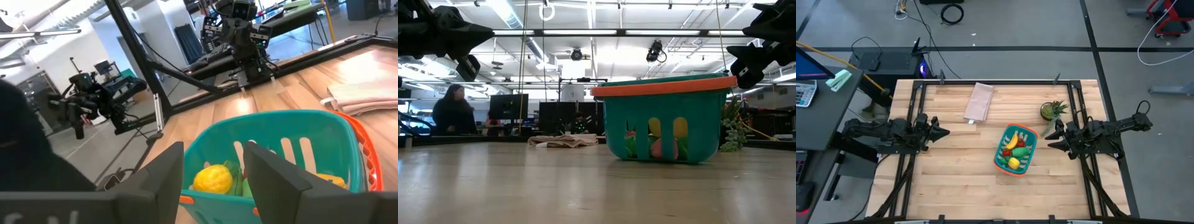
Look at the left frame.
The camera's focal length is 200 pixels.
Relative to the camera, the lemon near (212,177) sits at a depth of 281 millimeters.
